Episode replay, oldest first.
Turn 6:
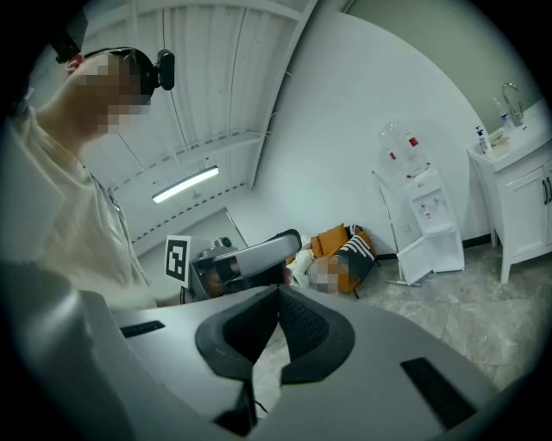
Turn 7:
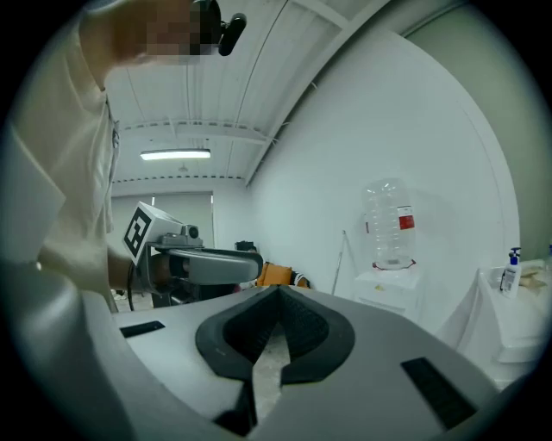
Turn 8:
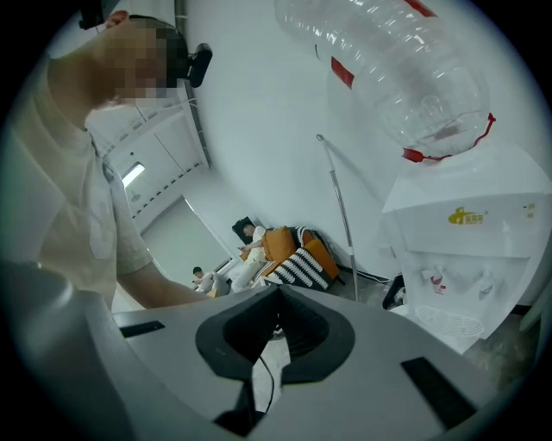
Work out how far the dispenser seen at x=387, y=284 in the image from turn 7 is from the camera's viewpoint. Approximately 1.4 ft.
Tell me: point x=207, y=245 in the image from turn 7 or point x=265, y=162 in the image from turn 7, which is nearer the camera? Point x=265, y=162 in the image from turn 7 sits closer.
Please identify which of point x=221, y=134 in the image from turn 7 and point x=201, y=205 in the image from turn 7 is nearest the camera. Point x=221, y=134 in the image from turn 7 is in front.
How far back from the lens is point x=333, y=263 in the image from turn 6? It's about 4.1 ft away.
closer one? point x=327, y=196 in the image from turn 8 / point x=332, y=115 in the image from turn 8 That's point x=332, y=115 in the image from turn 8.
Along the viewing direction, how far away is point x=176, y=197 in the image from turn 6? That's 8.1 ft.
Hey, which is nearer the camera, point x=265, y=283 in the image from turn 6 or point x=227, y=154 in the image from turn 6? The closer one is point x=265, y=283 in the image from turn 6.
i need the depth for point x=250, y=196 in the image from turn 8 About 6.8 ft.
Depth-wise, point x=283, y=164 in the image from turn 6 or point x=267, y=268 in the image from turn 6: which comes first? The closer one is point x=267, y=268 in the image from turn 6.
